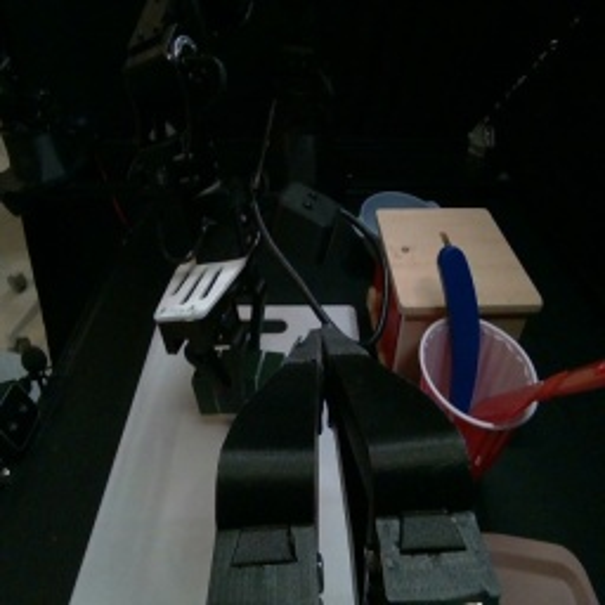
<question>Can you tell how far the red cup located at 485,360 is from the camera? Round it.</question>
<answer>15 in.</answer>
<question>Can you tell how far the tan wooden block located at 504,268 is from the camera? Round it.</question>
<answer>17 in.</answer>
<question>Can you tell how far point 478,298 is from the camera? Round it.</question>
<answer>15 in.</answer>
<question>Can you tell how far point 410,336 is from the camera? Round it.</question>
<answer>16 in.</answer>
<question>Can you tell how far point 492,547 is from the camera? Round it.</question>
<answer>13 in.</answer>
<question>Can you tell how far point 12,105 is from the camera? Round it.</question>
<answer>28 in.</answer>
